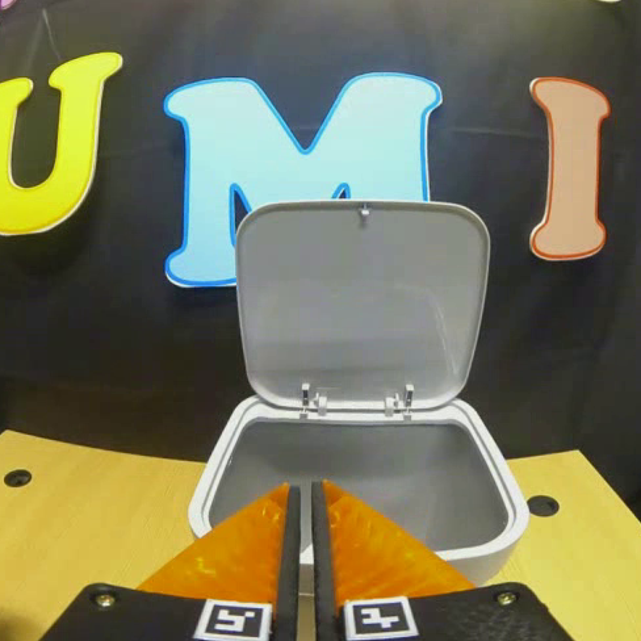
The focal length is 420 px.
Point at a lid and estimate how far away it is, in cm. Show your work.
Pixel: (360, 272)
Endpoints: (239, 304), (482, 304)
Size in the image = 482 - 239 = 243 px
Actual size ≈ 19.1 cm
Distance from the camera = focal length * actual size / size in the image = 420 * 19.1 / 243 = 33.0 cm
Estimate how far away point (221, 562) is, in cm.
9.0
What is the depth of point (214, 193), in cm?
47.1
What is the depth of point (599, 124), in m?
0.43
